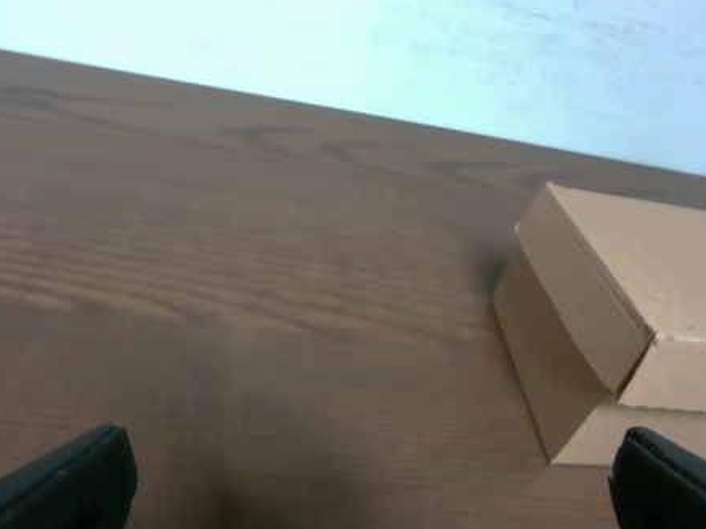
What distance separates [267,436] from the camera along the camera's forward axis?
0.862 ft

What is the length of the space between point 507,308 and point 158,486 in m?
0.240

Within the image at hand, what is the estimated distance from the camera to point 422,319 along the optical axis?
353 mm

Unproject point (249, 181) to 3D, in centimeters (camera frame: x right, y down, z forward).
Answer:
(-8.7, -7.0, 44.5)

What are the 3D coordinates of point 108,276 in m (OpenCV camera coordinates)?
(-0.152, 0.008, 0.327)

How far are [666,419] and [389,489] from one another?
143mm

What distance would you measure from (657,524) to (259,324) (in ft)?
0.861

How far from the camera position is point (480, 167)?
0.558 metres

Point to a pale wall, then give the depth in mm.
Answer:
[332, 40], 557 mm

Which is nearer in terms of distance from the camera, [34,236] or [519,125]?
[34,236]

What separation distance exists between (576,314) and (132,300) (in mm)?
252

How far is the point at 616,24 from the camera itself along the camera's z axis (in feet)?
1.814

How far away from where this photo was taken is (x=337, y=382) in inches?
11.71

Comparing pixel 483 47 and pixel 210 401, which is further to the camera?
pixel 483 47

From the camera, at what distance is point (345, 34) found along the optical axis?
1.814 ft

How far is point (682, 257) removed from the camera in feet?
0.900

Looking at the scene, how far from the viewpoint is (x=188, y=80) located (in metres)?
0.578

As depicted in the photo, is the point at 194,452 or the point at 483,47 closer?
the point at 194,452
